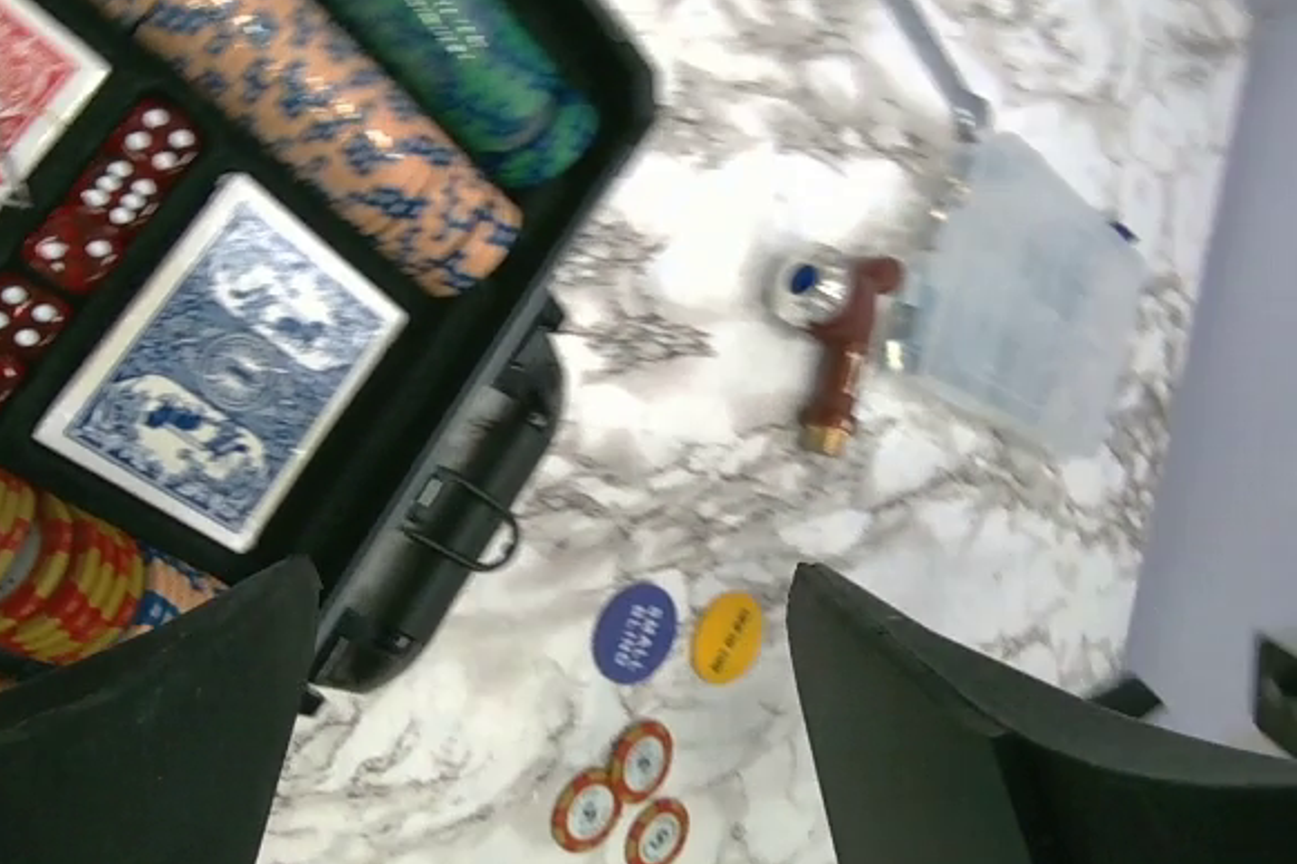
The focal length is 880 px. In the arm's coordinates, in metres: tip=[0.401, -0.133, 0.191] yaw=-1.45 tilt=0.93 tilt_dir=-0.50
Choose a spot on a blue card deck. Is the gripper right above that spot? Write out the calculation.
Blue card deck: at (204, 402)
Where the gripper would land: (276, 476)
Offset right in the image ≈ -0.019 m
Offset up in the image ≈ 0.023 m
Image right, in the arm's axes = (cos(yaw), sin(yaw)) = (cos(-1.45), sin(-1.45)) = (0.121, -0.993)
Image up, in the arm's axes = (-sin(yaw), cos(yaw)) = (0.993, 0.121)
Move = offset right * image right + offset up * image up = -0.019 * (0.121, -0.993) + 0.023 * (0.993, 0.121) = (0.021, 0.022) m
Goal = tip + move = (0.401, -0.133) + (0.021, 0.022) = (0.422, -0.111) m
Distance to move = sqrt(0.021^2 + 0.022^2) = 0.030 m
Lined up (within 0.02 m)? 0.030 >= 0.02, so no
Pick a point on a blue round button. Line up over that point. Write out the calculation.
Blue round button: at (635, 632)
Where the gripper would land: (276, 476)
Offset right in the image ≈ 0.166 m
Offset up in the image ≈ -0.094 m
Image right, in the arm's axes = (cos(yaw), sin(yaw)) = (cos(-1.45), sin(-1.45)) = (0.121, -0.993)
Image up, in the arm's axes = (-sin(yaw), cos(yaw)) = (0.993, 0.121)
Move = offset right * image right + offset up * image up = 0.166 * (0.121, -0.993) + (-0.094) * (0.993, 0.121) = (-0.073, -0.176) m
Goal = tip + move = (0.401, -0.133) + (-0.073, -0.176) = (0.328, -0.309) m
Distance to move = sqrt((-0.073)^2 + (-0.176)^2) = 0.191 m
Lined up to begin with (within 0.02 m)? 0.191 >= 0.02, so no
